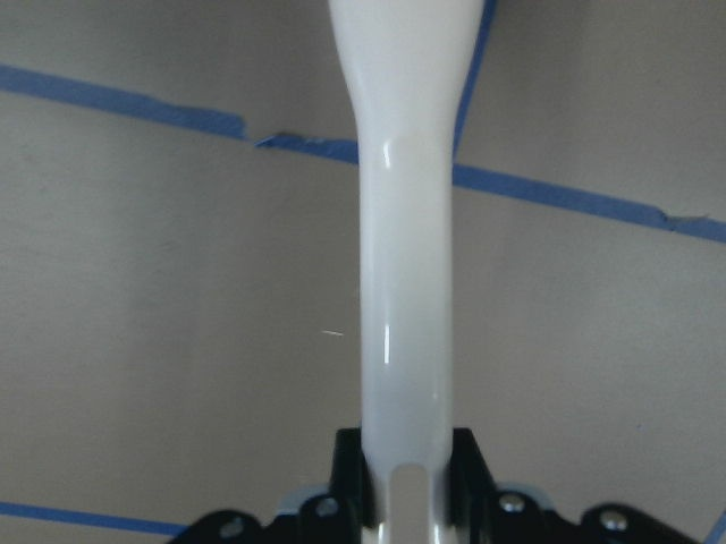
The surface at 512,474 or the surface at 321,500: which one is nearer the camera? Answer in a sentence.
It's the surface at 321,500.
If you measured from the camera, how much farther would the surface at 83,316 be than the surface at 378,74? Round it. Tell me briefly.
Roughly 14 cm.
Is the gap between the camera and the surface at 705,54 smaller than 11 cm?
no
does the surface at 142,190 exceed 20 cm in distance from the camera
yes
